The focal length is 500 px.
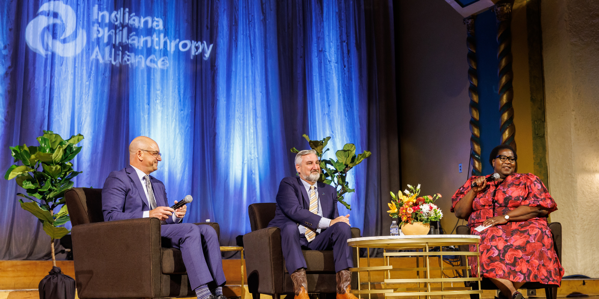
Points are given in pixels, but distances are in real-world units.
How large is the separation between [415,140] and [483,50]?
1.39 m

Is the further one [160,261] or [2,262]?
[2,262]

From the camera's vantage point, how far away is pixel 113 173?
3.04 m

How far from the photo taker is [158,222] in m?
2.71

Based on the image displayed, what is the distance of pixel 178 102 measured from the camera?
16.7 feet

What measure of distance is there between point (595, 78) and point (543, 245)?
1959mm

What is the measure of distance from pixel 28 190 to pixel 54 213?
1.94 ft

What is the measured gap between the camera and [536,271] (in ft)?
9.98

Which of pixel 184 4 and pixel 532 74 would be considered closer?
pixel 532 74

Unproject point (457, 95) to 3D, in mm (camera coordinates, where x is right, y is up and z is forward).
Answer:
(1659, 563, 5227)

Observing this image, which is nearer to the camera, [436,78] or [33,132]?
[33,132]

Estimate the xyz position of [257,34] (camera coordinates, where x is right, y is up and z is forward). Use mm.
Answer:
(-469, 1280, 5539)

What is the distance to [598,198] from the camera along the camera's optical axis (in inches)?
166

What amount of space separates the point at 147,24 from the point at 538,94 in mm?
3846

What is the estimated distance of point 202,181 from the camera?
5.04 meters

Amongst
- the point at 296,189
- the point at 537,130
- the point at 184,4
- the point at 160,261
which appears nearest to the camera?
the point at 160,261

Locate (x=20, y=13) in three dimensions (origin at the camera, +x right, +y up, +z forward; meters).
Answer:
(-2.61, 1.27, 4.64)

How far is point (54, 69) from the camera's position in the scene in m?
4.65

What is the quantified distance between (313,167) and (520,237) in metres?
1.45

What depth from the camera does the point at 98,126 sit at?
4.72 meters

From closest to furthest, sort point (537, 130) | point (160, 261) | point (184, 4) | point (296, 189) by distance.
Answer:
1. point (160, 261)
2. point (296, 189)
3. point (537, 130)
4. point (184, 4)

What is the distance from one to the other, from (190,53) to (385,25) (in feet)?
8.05

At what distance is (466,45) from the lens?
5.08m
